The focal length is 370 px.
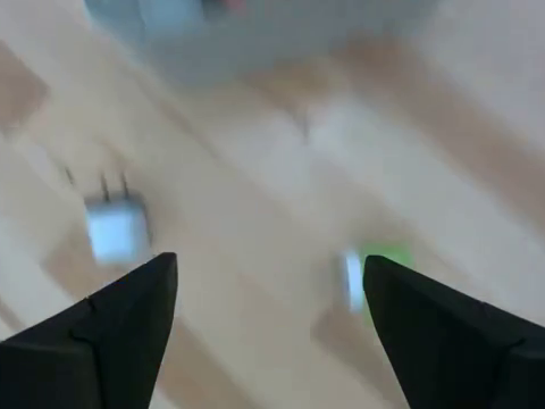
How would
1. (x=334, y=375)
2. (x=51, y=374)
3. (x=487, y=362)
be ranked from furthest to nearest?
(x=334, y=375)
(x=487, y=362)
(x=51, y=374)

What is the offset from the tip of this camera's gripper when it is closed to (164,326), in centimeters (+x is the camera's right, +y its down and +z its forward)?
(-2.7, 1.2, -2.1)

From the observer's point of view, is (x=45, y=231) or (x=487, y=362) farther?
(x=45, y=231)

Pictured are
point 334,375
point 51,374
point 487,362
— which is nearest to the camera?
point 51,374

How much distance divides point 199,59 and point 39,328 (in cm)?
21.5

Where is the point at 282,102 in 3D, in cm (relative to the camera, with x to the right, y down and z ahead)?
(0.6, -6.5, 23.8)

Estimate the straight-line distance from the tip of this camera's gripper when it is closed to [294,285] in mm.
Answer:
127

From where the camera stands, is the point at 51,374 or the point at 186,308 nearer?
the point at 51,374

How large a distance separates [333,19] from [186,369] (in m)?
0.241

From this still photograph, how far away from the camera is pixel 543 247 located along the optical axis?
23.5 cm

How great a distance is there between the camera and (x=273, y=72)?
0.783 feet

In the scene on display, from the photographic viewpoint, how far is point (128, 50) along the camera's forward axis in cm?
24.0

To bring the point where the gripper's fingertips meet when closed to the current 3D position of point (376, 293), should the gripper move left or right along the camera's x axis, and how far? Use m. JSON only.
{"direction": "right", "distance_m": 0.028}

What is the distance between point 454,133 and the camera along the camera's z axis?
238mm

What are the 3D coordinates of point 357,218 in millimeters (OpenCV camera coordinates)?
(52, 9, 235)

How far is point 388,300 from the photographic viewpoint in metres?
0.094

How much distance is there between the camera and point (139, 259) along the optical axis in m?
0.227

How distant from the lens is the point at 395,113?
23.8 centimetres

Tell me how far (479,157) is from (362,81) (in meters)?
0.086

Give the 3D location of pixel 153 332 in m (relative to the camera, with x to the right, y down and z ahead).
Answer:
(-0.027, 0.029, 0.081)

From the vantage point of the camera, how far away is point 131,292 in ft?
0.244

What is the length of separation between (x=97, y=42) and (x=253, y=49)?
0.108 meters

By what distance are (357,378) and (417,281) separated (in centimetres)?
16.8

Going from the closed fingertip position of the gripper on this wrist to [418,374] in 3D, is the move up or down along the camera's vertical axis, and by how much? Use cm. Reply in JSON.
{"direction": "down", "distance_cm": 1.8}

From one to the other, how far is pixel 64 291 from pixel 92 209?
0.057m

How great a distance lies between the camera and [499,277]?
234mm

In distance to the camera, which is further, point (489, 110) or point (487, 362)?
point (489, 110)
